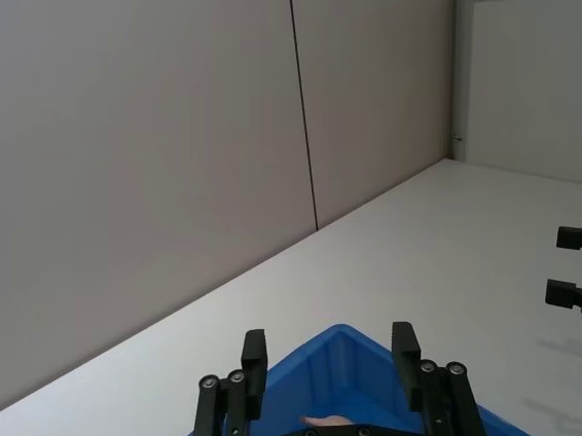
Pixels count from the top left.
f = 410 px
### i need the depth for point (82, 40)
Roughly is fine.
Approx. 40 cm

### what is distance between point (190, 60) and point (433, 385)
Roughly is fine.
Approx. 44 cm

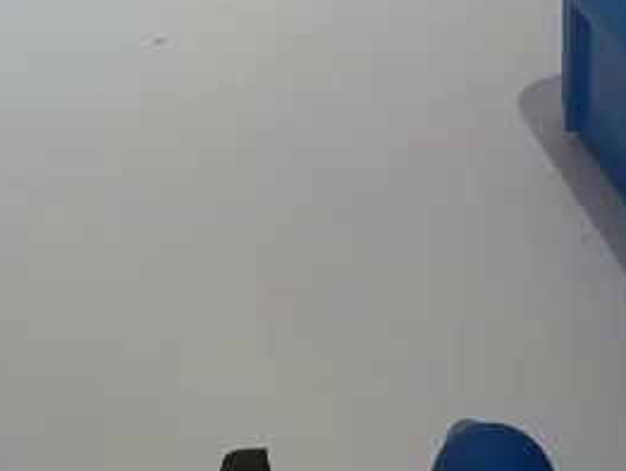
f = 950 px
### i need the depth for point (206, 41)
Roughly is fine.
Approx. 37 cm

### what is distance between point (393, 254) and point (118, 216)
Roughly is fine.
Approx. 9 cm

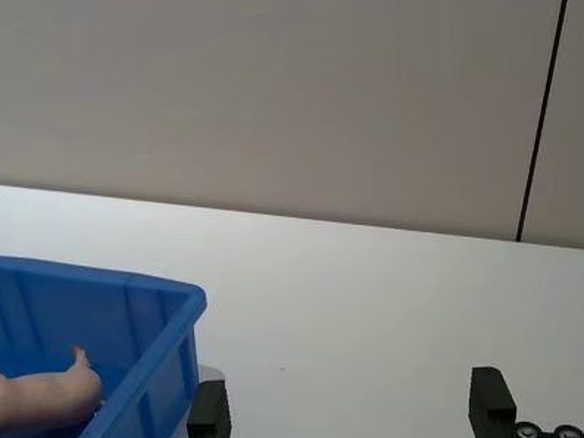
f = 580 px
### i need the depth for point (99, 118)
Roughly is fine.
Approx. 59 cm

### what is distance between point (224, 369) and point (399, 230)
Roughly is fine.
Approx. 24 cm

